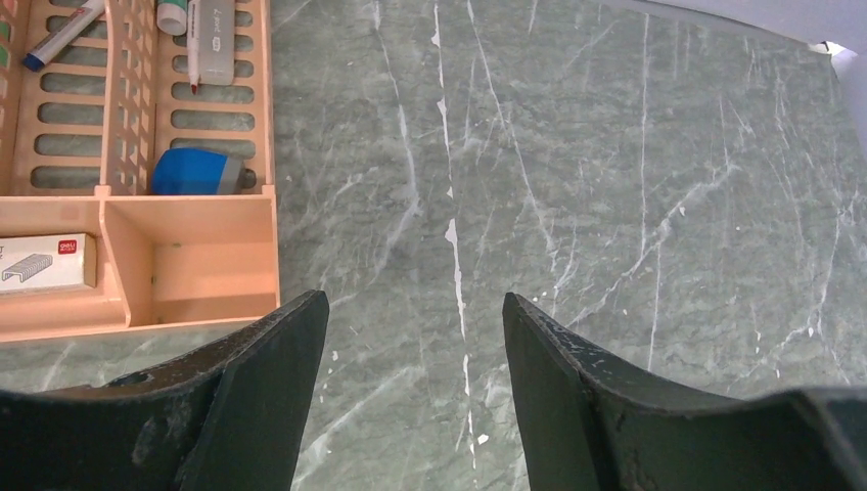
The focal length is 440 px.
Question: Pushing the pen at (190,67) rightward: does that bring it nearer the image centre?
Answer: Yes.

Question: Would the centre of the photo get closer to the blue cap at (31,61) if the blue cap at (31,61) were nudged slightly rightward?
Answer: Yes.

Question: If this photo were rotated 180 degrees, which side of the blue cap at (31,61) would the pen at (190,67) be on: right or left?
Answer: Left.

